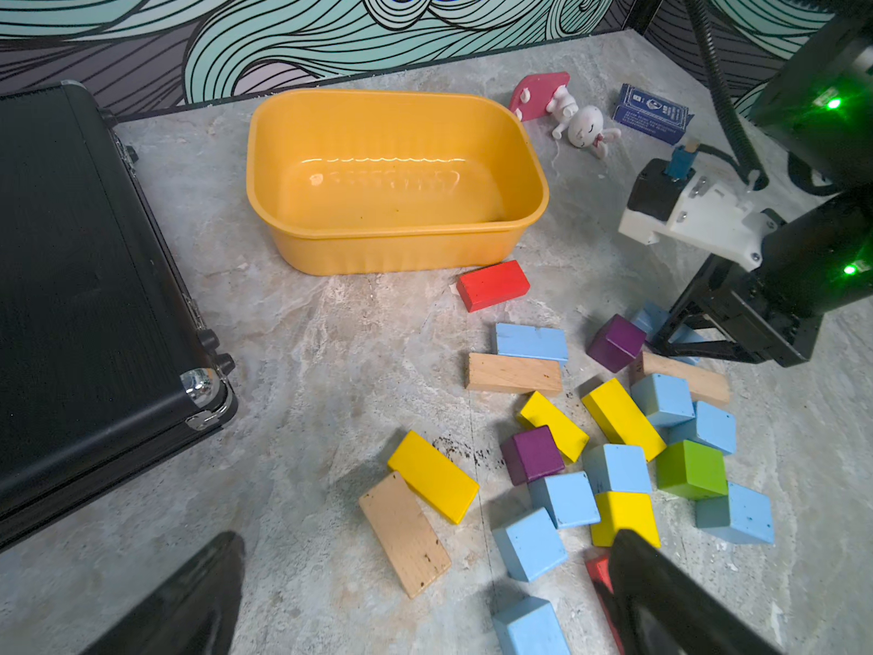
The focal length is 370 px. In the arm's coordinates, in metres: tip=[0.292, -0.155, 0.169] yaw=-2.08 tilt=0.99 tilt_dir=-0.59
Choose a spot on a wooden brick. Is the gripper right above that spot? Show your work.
Wooden brick: at (404, 533)
Going straight down, the gripper lands at: (398, 550)
Offset right in the picture: about 0.003 m
Offset up in the picture: about 0.009 m
Picture right, in the arm's axes = (cos(yaw), sin(yaw)) = (cos(-2.08), sin(-2.08)) = (-0.487, -0.873)
Picture up, in the arm's axes = (-sin(yaw), cos(yaw)) = (0.873, -0.487)
Move = offset right * picture right + offset up * picture up = 0.003 * (-0.487, -0.873) + 0.009 * (0.873, -0.487) = (0.006, -0.007) m
New position = tip + move = (0.292, -0.155) + (0.006, -0.007) = (0.298, -0.162) m
Distance to move = sqrt(0.006^2 + (-0.007)^2) = 0.009 m
Lined up (within 0.02 m)? 0.009 < 0.02, so yes
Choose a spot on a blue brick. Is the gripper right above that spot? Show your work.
Blue brick: at (531, 341)
Going straight down, the gripper lands at: (398, 550)
Offset right in the picture: about 0.105 m
Offset up in the picture: about 0.142 m
Picture right, in the arm's axes = (cos(yaw), sin(yaw)) = (cos(-2.08), sin(-2.08)) = (-0.487, -0.873)
Picture up, in the arm's axes = (-sin(yaw), cos(yaw)) = (0.873, -0.487)
Move = offset right * picture right + offset up * picture up = 0.105 * (-0.487, -0.873) + 0.142 * (0.873, -0.487) = (0.073, -0.161) m
New position = tip + move = (0.292, -0.155) + (0.073, -0.161) = (0.365, -0.316) m
Distance to move = sqrt(0.073^2 + (-0.161)^2) = 0.177 m
Lined up (within 0.02 m)? 0.177 >= 0.02, so no
